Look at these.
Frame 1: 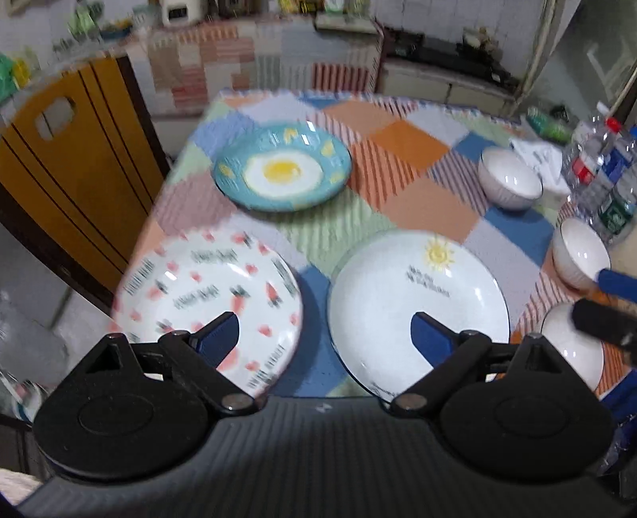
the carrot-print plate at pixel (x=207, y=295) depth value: 302 mm
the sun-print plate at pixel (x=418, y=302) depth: 314 mm
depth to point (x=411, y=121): 551 mm
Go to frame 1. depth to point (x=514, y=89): 1104 mm
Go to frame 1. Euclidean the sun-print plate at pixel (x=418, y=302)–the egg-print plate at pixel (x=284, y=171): 260 mm
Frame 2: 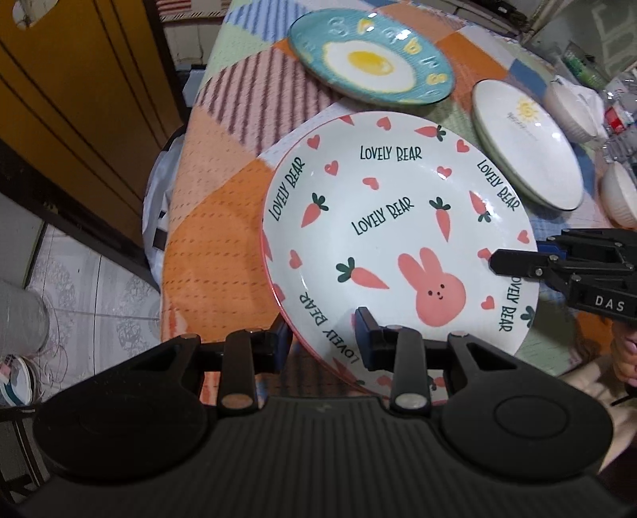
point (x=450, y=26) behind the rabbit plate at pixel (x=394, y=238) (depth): 223 mm
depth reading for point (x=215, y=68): 263 mm
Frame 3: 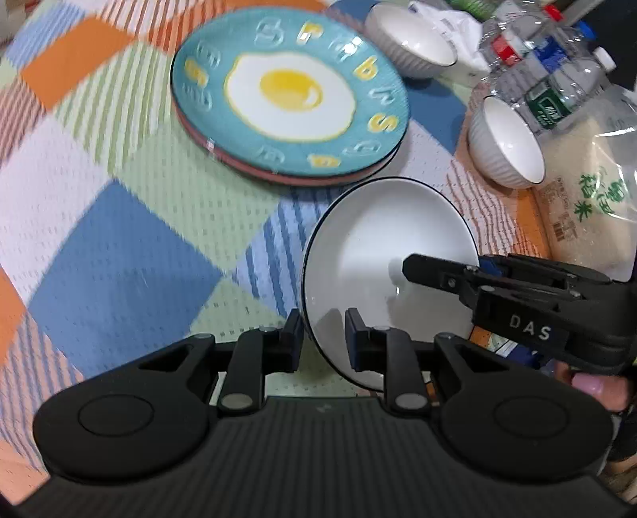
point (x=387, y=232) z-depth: 183 mm
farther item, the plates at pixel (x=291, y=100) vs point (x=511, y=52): Point (x=511, y=52)
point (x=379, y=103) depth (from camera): 242 mm
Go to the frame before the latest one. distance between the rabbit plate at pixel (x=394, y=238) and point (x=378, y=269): 25 mm
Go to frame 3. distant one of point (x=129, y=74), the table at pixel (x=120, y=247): Point (x=129, y=74)
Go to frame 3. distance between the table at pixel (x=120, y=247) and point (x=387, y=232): 181 mm
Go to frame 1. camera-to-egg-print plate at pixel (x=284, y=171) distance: 423 mm
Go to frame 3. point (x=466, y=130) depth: 333 mm
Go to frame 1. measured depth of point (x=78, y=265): 381 mm
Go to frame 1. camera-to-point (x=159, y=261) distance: 301 mm
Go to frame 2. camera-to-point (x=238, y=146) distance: 232 mm
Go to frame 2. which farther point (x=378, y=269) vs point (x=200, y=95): Point (x=200, y=95)
